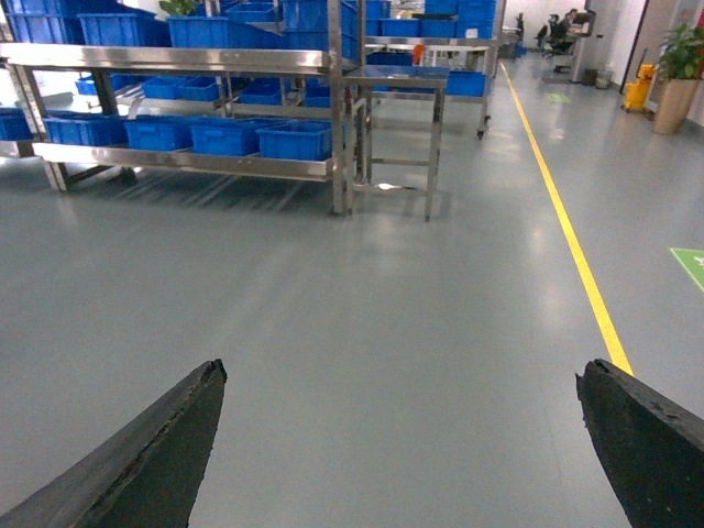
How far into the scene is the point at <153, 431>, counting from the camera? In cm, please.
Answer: ~7.4 cm.
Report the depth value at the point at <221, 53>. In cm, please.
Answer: ~216.2 cm.
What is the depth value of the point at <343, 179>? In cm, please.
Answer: ~255.1 cm.
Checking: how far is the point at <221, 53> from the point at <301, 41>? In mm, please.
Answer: ~567 mm.
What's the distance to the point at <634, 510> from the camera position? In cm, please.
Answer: ~8.3 cm.
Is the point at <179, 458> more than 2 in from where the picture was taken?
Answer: Yes.
